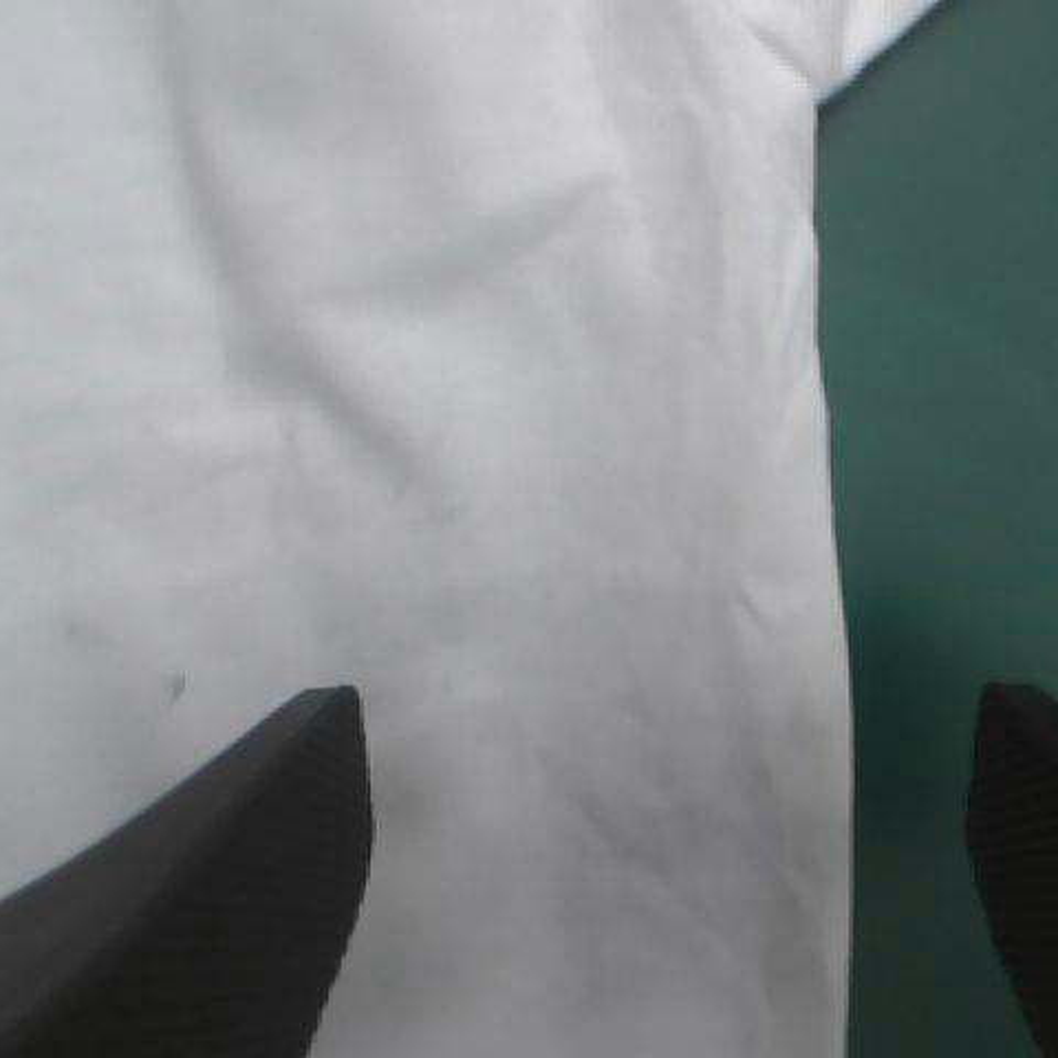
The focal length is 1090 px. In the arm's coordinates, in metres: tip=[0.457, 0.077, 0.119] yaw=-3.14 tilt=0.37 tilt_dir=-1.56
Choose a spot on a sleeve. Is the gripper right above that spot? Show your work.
Sleeve: pixel (825, 38)
Going straight down, the gripper lands at: (659, 708)
Gap right in the picture ≈ 0.021 m
Gap up in the picture ≈ 0.094 m
Picture right, in the arm's axes = (cos(yaw), sin(yaw)) = (cos(-3.14), sin(-3.14)) = (-1.000, -0.002)
Picture up, in the arm's axes = (-sin(yaw), cos(yaw)) = (0.002, -1.000)
Move = gap right × picture right + gap up × picture up = 0.021 × (-1.000, -0.002) + 0.094 × (0.002, -1.000) = (-0.021, -0.094) m
New position = tip + move = (0.457, 0.077) + (-0.021, -0.094) = (0.436, -0.017) m
Distance to move = √((-0.021)² + (-0.094)²) = 0.096 m
Lined up (within 0.02 m)? 0.096 ≥ 0.02, so no
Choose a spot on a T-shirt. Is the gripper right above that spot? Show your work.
T-shirt: pixel (384, 358)
Going straight down, the gripper lands at: (659, 708)
Gap right in the picture ≈ -0.039 m
Gap up in the picture ≈ 0.048 m
Picture right, in the arm's axes = (cos(yaw), sin(yaw)) = (cos(-3.14), sin(-3.14)) = (-1.000, -0.002)
Picture up, in the arm's axes = (-sin(yaw), cos(yaw)) = (0.002, -1.000)
Move = gap right × picture right + gap up × picture up = -0.039 × (-1.000, -0.002) + 0.048 × (0.002, -1.000) = (0.039, -0.048) m
New position = tip + move = (0.457, 0.077) + (0.039, -0.048) = (0.496, 0.029) m
Distance to move = √(0.039² + (-0.048)²) = 0.062 m
Lined up (within 0.02 m)? 0.062 ≥ 0.02, so no
